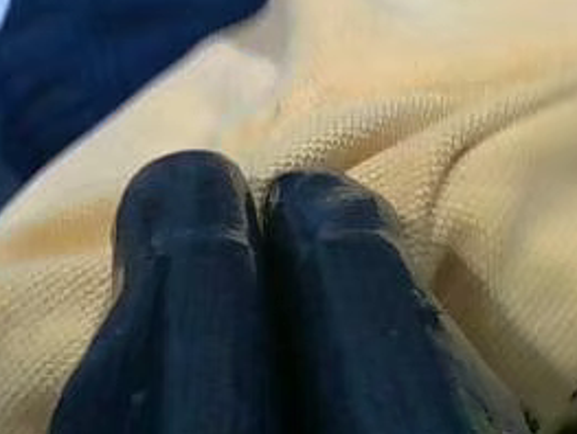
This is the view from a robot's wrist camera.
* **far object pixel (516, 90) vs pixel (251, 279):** pixel (516, 90)
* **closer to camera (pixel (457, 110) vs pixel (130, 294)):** pixel (130, 294)
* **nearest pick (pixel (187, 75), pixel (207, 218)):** pixel (207, 218)
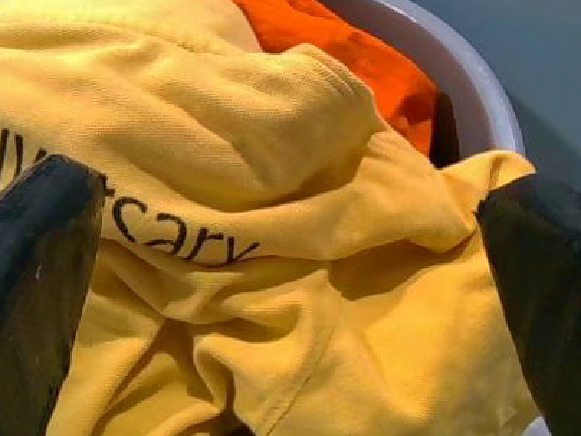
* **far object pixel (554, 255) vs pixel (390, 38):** pixel (390, 38)
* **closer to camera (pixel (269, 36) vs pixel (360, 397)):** pixel (360, 397)
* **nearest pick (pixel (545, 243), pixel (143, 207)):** pixel (545, 243)
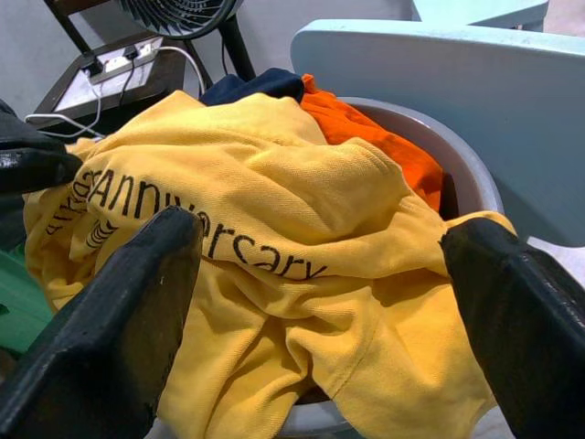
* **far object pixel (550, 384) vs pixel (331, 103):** pixel (331, 103)
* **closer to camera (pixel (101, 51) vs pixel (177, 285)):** pixel (177, 285)
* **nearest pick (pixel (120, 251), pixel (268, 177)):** pixel (120, 251)
